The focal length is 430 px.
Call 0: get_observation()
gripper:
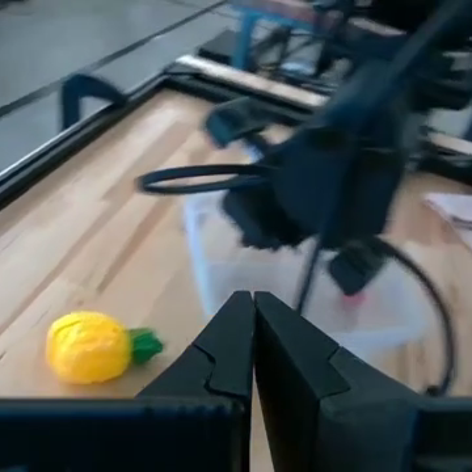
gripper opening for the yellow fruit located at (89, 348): 4.6 cm
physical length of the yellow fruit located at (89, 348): 8.1 cm
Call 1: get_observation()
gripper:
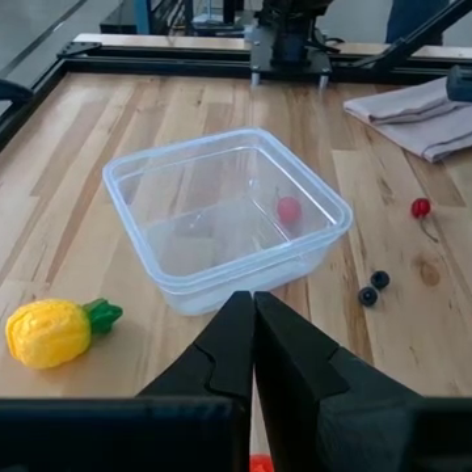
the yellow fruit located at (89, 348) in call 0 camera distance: 27.8 cm
